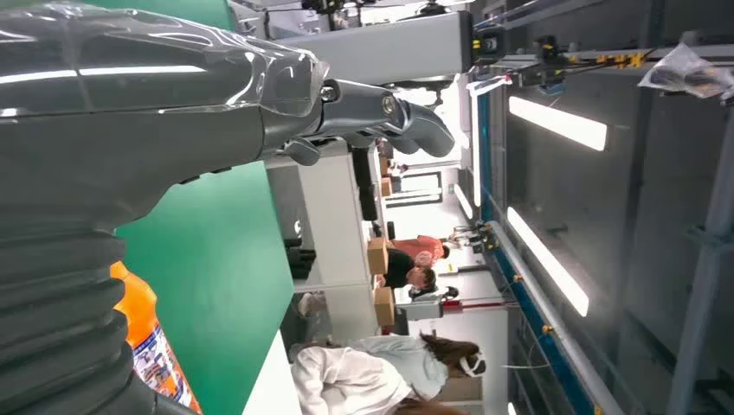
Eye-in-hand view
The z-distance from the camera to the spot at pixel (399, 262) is 293.4 cm.
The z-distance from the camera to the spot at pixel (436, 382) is 221.0 cm.
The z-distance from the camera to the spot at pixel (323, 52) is 132.1 cm.
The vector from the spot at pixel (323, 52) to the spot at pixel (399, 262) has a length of 193.8 cm.
